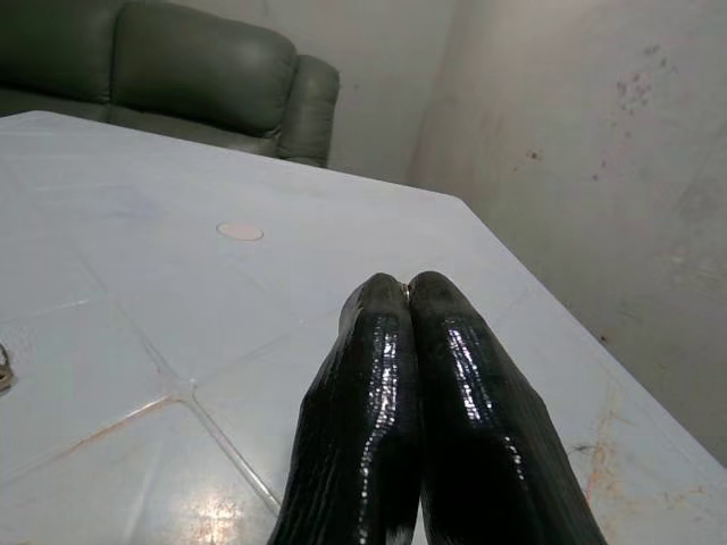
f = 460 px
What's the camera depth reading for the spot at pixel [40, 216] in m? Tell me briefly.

Looks like 0.419 m.

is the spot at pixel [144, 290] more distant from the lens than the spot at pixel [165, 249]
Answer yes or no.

No.

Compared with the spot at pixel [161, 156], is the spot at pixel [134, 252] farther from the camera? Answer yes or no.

No.

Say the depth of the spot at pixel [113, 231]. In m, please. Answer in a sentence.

It's about 0.425 m away.

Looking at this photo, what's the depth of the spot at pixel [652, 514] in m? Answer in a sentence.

The camera is 0.266 m from the spot at pixel [652, 514].

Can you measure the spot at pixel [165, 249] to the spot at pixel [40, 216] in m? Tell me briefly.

Around 0.120 m, point to point.

